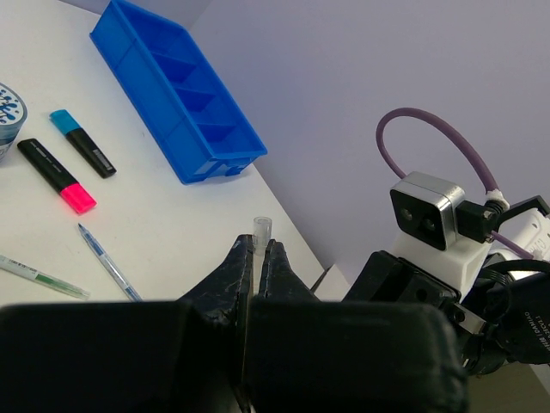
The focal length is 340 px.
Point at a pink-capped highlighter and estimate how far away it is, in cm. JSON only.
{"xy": [52, 171], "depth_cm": 38.7}
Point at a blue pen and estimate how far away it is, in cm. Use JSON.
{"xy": [92, 243], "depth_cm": 38.7}
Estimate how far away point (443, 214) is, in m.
0.198
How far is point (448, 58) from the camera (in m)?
0.647
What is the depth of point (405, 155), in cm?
71.6
